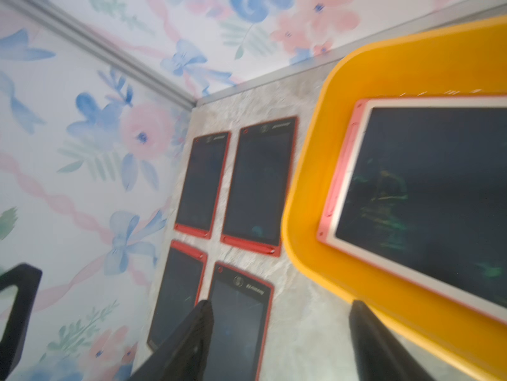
the tablet @ [464, 199] sideways correction	right 17.2 cm
remaining stroke from fingertips to the tablet @ [464, 199]	11.9 cm
